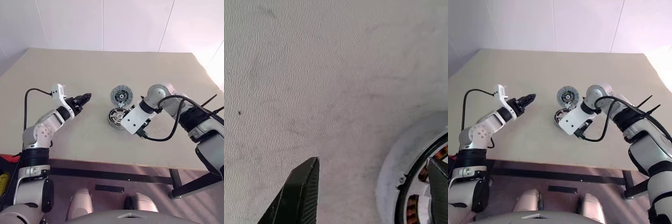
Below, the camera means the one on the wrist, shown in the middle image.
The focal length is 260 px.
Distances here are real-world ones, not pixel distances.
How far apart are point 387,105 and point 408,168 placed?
0.04 metres

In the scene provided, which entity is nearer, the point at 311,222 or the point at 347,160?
the point at 311,222

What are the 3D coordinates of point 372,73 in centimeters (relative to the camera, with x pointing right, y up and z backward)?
(2.0, 2.1, -14.7)

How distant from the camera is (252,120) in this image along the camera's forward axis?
13.8 centimetres

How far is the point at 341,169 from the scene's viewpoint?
150 mm

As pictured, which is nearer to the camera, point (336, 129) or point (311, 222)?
point (311, 222)

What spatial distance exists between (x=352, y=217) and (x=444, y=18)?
128 mm

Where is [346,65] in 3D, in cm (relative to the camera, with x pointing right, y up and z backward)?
(0.6, 2.5, -14.4)

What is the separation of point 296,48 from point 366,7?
0.04 metres

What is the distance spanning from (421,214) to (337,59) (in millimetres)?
94

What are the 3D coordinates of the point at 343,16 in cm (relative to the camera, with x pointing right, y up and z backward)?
(0.4, 5.0, -14.0)

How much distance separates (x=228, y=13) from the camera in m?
0.13

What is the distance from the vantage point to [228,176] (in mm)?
139

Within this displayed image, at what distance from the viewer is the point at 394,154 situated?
0.15 meters

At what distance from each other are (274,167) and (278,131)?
0.067ft

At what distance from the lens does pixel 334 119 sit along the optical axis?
0.15 meters

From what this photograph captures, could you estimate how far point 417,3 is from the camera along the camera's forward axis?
146 millimetres

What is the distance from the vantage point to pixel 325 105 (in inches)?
5.68

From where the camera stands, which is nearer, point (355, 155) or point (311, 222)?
point (311, 222)

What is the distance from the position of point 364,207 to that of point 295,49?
0.10m

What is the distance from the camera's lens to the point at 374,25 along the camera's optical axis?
14.4cm
